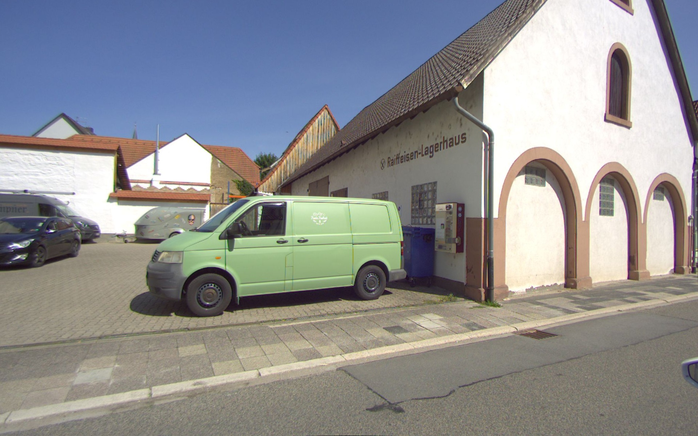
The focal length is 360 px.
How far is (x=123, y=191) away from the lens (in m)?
21.5

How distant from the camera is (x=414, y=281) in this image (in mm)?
8531

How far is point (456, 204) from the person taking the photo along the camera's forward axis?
7.55m

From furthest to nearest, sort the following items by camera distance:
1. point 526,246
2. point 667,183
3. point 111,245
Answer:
point 111,245 → point 667,183 → point 526,246

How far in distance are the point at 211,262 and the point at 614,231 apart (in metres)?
11.2

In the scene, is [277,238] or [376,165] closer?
[277,238]

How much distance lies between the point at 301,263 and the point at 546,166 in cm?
645

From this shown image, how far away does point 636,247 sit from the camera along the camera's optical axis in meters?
10.8

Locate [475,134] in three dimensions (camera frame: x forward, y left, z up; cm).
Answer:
(720, -249, 166)

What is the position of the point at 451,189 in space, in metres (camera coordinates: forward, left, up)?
(7.95, -2.21, 0.66)

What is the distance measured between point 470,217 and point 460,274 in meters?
1.22

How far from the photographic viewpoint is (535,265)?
8522 millimetres

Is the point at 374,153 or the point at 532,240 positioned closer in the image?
the point at 532,240

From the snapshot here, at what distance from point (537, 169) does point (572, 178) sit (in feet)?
3.42

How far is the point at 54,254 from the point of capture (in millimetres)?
12965

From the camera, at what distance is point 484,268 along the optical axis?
23.6ft

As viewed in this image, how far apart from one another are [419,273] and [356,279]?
2164mm

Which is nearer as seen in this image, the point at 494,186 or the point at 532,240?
the point at 494,186

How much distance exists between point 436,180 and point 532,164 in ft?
7.48

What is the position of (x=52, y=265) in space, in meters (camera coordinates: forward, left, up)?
(10.64, 8.89, -1.28)

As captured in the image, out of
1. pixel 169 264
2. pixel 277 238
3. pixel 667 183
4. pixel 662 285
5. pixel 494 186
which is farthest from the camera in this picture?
pixel 667 183

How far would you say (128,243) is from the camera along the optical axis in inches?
719

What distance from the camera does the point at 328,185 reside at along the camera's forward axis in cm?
1646
